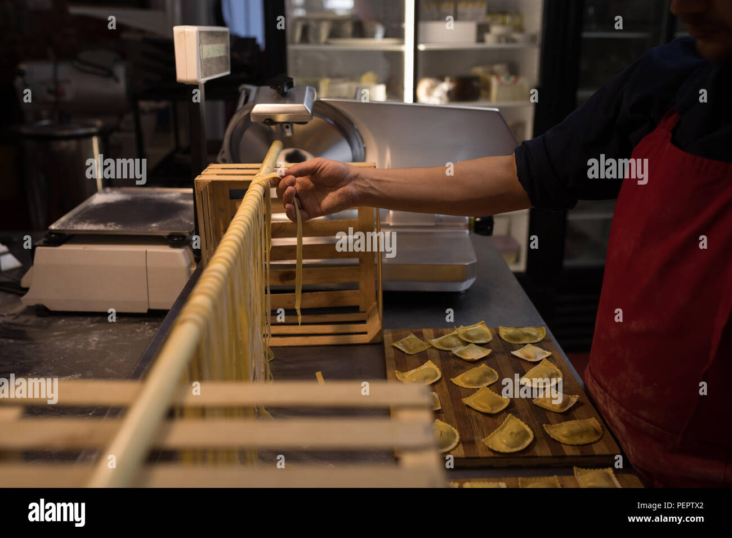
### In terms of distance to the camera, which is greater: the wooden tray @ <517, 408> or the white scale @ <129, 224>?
white scale

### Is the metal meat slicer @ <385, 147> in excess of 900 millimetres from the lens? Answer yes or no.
yes

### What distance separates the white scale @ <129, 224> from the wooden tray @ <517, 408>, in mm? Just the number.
866

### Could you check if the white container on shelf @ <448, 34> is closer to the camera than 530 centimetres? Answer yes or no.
yes

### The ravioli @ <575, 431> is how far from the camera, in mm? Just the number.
1520

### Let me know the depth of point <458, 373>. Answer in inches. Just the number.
66.4

